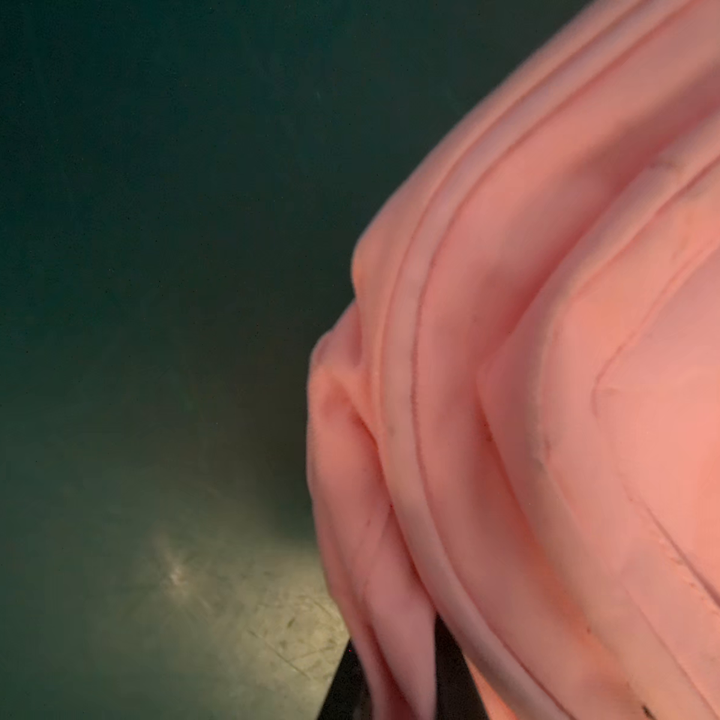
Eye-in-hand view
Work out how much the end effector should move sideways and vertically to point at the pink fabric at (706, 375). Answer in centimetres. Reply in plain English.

Shift it 7.3 cm right and 4.3 cm up.

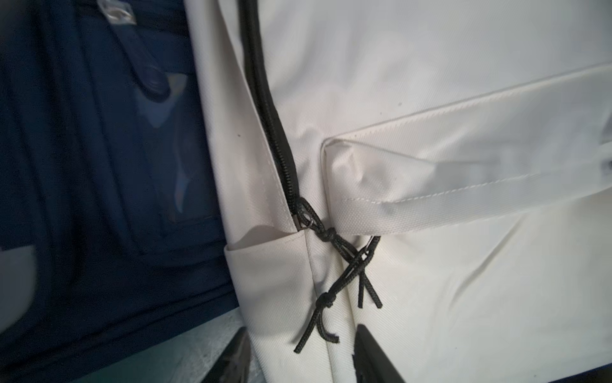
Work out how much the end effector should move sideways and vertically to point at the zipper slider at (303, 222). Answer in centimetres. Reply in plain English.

Shift it 0.0 cm right and 1.8 cm up.

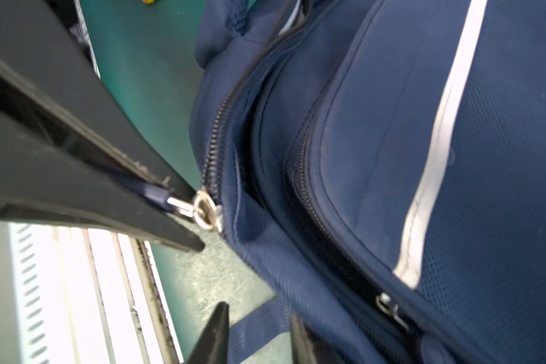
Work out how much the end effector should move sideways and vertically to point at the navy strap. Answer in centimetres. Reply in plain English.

Shift it 0.5 cm left and 9.8 cm down.

